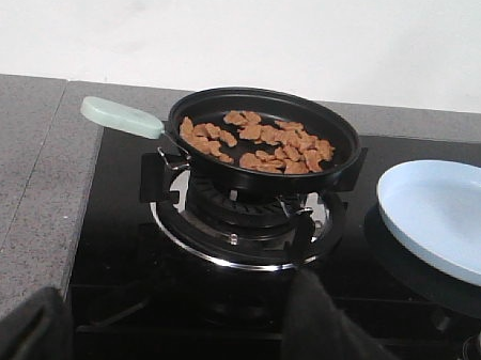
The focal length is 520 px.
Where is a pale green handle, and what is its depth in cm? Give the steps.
Position in the image: (110, 114)
Opposite edges: (82, 106), (163, 128)
Size in pixels = √((163 − 82)² + (128 − 106)²) = 84 px
True size ≈ 6.2 cm
Depth = focal length × true size / size in pixels = 520 × 6.2 / 84 = 38.4 cm
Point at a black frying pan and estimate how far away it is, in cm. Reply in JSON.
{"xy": [205, 105], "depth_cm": 49.6}
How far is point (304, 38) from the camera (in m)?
0.68
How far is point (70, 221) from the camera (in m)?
0.46
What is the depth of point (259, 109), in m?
0.51
